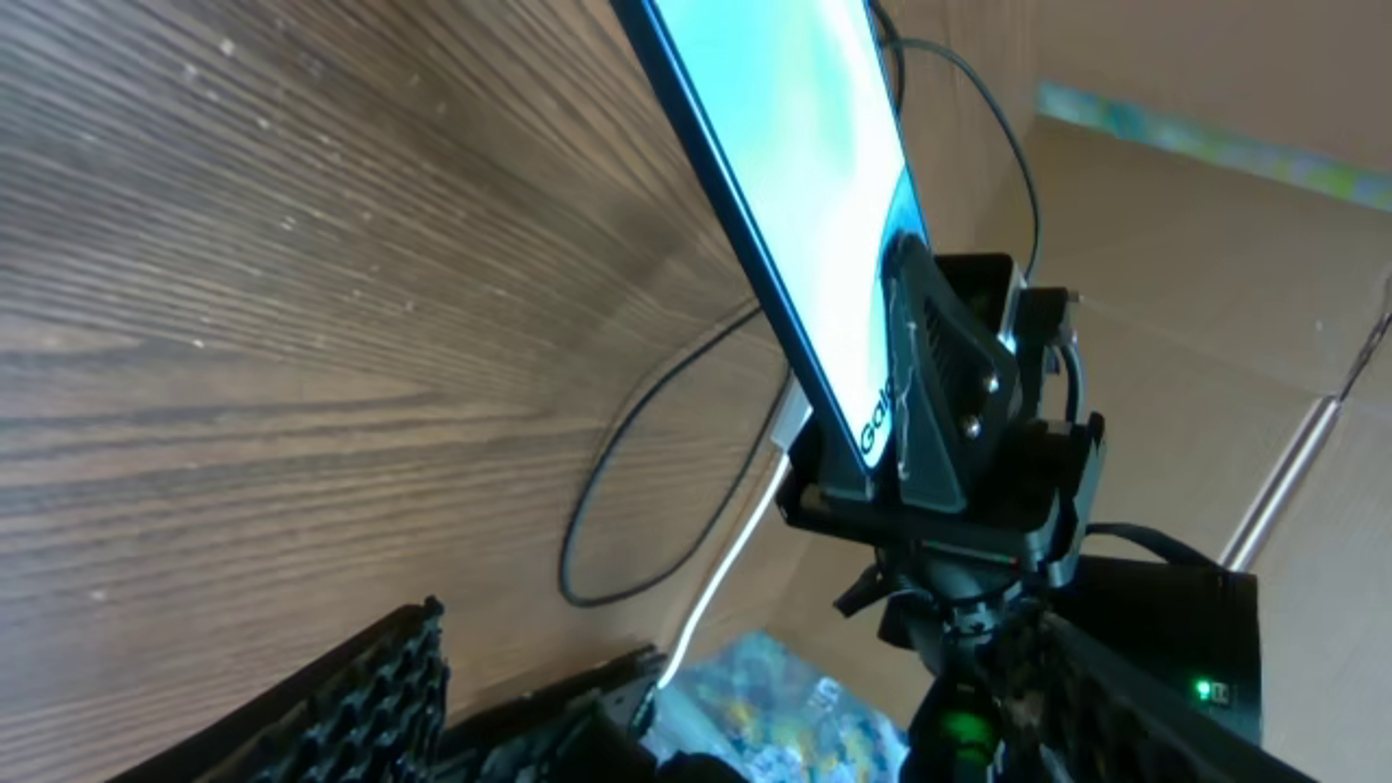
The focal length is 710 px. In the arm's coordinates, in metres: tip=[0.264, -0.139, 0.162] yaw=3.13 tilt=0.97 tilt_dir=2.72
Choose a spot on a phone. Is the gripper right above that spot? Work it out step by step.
Phone: at (766, 68)
Spot straight below the gripper: (108, 214)
Gap right in the image ≈ 0.089 m
Gap up in the image ≈ 0.038 m
Image right, in the arm's axes = (cos(yaw), sin(yaw)) = (cos(3.13), sin(3.13)) = (-1.000, 0.012)
Image up, in the arm's axes = (-sin(yaw), cos(yaw)) = (-0.012, -1.000)
Move = gap right * image right + gap up * image up = 0.089 * (-1.000, 0.012) + 0.038 * (-0.012, -1.000) = (-0.089, -0.037) m
Goal = tip + move = (0.264, -0.139) + (-0.089, -0.037) = (0.175, -0.176) m
Distance to move = sqrt((-0.089)^2 + (-0.037)^2) = 0.096 m
Lined up (within 0.02 m)? 0.096 >= 0.02, so no
